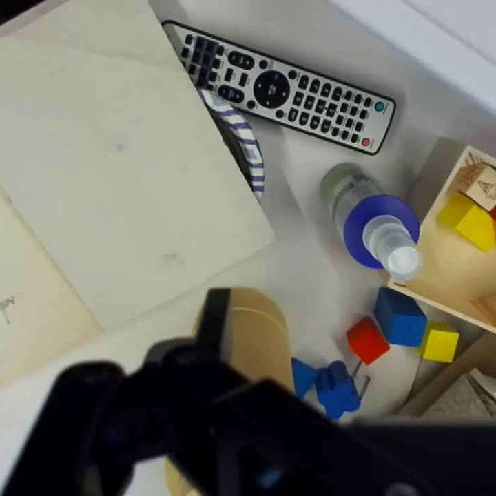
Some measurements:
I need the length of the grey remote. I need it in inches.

7.2 in

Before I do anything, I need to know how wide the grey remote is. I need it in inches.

1.9 in

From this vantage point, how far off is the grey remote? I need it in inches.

16.2 in

